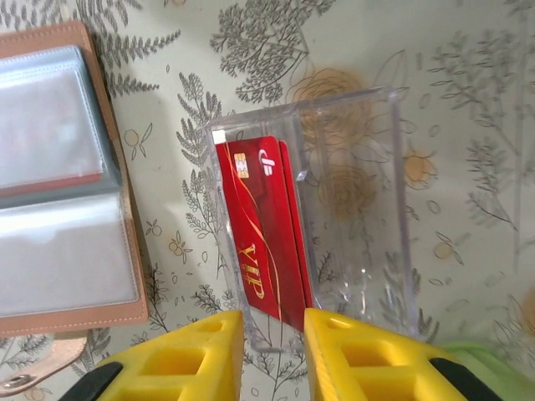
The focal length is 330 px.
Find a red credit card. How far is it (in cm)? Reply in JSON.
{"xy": [255, 187], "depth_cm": 14.0}
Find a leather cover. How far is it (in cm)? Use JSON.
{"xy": [69, 33], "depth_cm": 15.7}
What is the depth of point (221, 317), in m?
0.08
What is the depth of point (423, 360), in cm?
6.2
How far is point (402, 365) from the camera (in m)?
0.06
